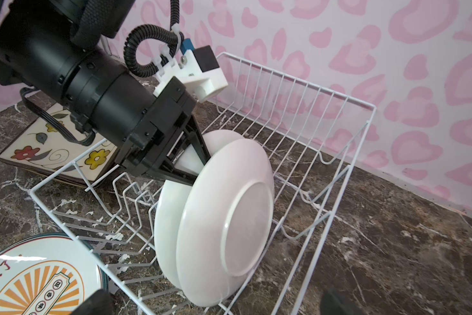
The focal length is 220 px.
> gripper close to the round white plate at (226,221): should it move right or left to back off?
Left.
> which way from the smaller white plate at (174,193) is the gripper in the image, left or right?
Right.
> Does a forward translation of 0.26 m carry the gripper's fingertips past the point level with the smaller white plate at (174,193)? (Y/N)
Y.
